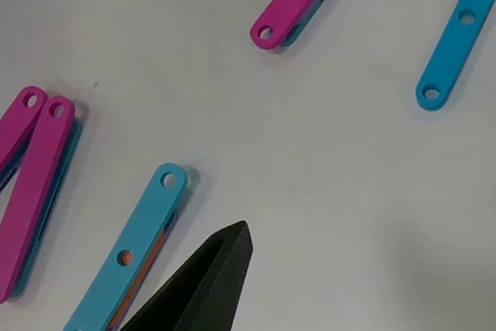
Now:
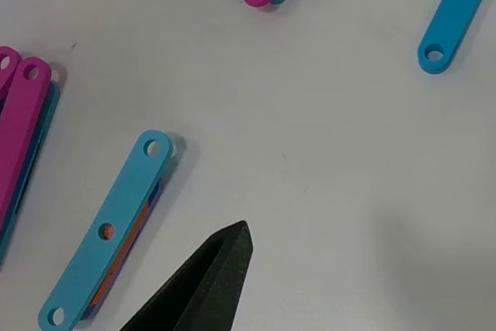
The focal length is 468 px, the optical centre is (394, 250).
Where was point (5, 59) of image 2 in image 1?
[32, 98]
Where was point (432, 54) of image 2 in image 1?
[429, 92]
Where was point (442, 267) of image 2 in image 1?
[441, 290]
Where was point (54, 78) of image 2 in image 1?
[77, 115]
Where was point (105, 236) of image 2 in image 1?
[123, 262]
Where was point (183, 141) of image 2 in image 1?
[197, 173]
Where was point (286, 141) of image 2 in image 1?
[294, 172]
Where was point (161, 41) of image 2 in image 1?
[177, 80]
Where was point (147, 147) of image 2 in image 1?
[163, 179]
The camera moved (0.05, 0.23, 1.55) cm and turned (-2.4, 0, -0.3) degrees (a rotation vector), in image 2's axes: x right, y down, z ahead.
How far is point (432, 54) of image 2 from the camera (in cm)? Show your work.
Same point in image 1: (429, 92)
Lens distortion: small
Corrected for the turn = (429, 92) rotated by (2.4, 0, 0.3) degrees = (430, 70)
Shift in y = 70 - 54 = 16 px
Pixels from centre = 70 - 250 = -180 px
Depth = (focal length * move down - pixels from centre * move ahead) / shift = (468 * 0.23 - (-180) * 1.55) / 16 = (107.64 - (-279)) / 16 = 386.64 / 16 = 24.2 cm
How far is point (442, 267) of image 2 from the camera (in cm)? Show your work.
Same point in image 1: (441, 290)
Lens distortion: small
Corrected for the turn = (441, 290) rotated by (2.4, 0, 0.3) degrees = (441, 271)
Shift in y = 271 - 267 = 4 px, too small to triangulate
Estimated depth ~ 23.0 cm
